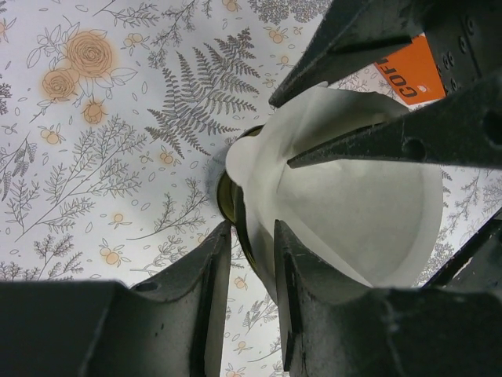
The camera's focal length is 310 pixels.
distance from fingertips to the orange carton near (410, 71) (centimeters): 29.5
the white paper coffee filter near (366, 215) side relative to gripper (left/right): right
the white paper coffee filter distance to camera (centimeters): 17.3
